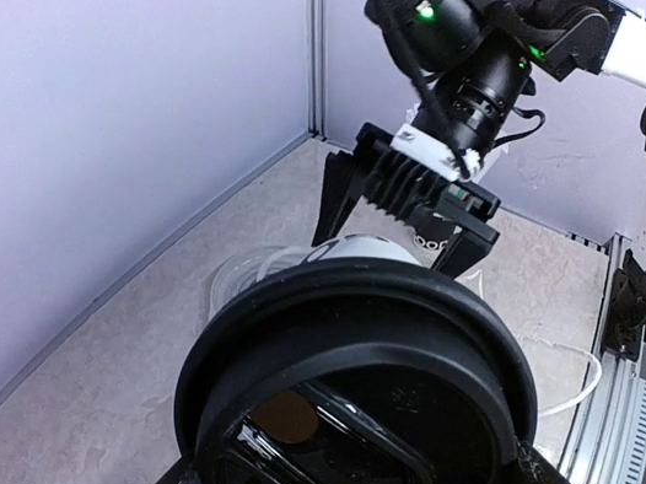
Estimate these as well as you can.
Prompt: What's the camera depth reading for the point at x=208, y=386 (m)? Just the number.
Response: 0.09

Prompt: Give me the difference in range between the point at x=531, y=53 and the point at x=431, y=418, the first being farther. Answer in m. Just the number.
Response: 0.16

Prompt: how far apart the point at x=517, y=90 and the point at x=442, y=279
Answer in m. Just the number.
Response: 0.24

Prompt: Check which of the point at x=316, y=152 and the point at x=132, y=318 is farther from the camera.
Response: point at x=316, y=152

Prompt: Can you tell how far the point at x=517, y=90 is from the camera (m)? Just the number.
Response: 0.27

